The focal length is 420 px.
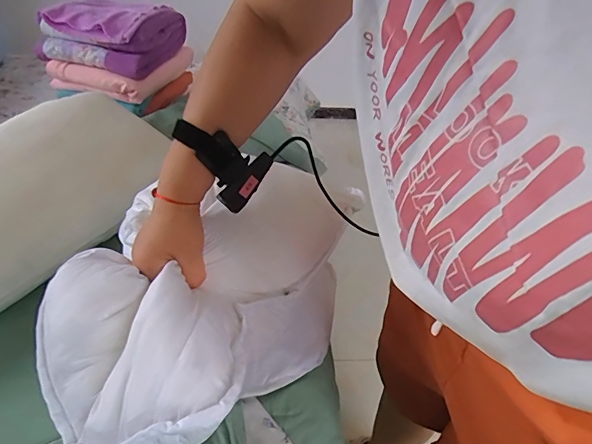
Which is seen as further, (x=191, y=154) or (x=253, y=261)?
(x=253, y=261)

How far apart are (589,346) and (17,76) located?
1524 mm

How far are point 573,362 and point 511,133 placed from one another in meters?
0.098

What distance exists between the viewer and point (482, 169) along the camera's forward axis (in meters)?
0.205

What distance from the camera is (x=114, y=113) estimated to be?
84.5cm

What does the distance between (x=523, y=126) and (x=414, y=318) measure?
0.374 m

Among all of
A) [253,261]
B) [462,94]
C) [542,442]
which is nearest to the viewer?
[462,94]

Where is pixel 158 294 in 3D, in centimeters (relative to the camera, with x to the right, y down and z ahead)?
(-12.5, 6.6, 37.6)

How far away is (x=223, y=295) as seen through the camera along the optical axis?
1.438 feet

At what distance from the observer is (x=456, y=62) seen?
8.47 inches

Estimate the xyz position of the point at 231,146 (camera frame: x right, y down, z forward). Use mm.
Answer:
(-65, -75, 419)

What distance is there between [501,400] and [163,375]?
297 millimetres

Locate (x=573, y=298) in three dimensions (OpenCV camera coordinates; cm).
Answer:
(9.9, 2.7, 15.7)

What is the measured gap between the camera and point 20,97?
1.185 meters

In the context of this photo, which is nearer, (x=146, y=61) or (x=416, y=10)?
(x=416, y=10)

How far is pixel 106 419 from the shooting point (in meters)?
0.331

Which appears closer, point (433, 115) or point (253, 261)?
point (433, 115)

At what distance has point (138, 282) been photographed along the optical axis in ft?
1.332

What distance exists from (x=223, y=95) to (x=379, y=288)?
1.104m

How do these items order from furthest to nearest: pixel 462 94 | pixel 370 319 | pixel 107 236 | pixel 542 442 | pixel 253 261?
pixel 370 319, pixel 107 236, pixel 253 261, pixel 542 442, pixel 462 94

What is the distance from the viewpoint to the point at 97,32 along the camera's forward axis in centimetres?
100.3

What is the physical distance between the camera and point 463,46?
0.211 meters

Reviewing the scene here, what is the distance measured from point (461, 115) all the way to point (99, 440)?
1.149 feet
